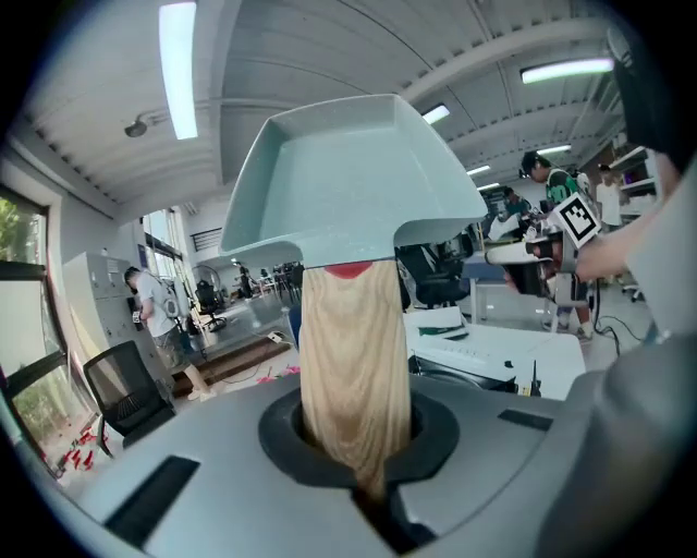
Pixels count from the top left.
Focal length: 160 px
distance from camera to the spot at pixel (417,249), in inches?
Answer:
79.2 in
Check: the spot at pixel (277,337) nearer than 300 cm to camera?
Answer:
Yes
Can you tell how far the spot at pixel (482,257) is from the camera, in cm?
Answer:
107.0 cm
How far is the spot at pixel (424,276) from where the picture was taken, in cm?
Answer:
187.0 cm
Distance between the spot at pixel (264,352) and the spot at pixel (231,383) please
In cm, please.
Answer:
62.9 cm
